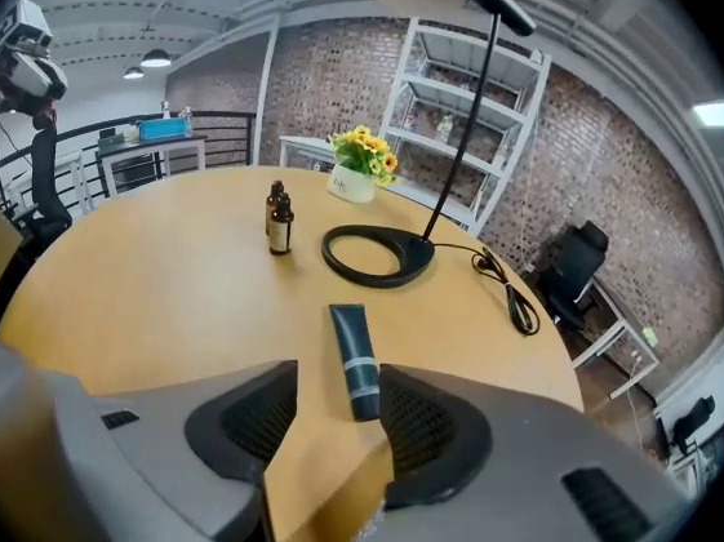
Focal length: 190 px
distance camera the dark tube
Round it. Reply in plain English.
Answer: In camera coordinates, the dark tube has a depth of 15 centimeters.
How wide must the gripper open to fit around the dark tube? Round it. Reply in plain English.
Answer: The dark tube is approximately 3 centimeters in width.
